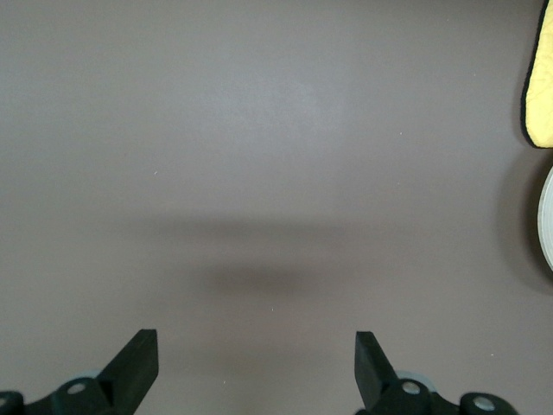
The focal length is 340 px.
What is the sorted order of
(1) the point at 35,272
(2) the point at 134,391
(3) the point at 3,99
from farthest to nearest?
(1) the point at 35,272
(3) the point at 3,99
(2) the point at 134,391

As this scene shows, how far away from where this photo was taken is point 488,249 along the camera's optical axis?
536mm

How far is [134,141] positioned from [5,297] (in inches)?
12.48

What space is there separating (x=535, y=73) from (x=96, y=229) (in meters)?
0.691

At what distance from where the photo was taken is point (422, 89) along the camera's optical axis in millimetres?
493

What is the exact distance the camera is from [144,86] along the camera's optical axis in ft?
1.560

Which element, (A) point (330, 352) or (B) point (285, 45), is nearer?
(B) point (285, 45)

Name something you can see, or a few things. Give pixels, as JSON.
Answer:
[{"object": "mitts", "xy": [541, 86]}]

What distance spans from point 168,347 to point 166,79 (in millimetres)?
412

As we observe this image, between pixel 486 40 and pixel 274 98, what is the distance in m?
0.323

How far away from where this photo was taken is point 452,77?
1.614 feet

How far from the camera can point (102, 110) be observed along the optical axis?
478 mm

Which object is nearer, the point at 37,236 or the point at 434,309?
the point at 37,236

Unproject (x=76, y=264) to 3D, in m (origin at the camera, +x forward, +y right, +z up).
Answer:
(0.510, -0.311, -0.081)

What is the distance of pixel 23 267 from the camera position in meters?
0.507

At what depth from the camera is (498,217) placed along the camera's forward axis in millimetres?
529

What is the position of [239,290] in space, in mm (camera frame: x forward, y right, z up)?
(525, -62, -124)

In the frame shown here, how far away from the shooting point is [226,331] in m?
0.535
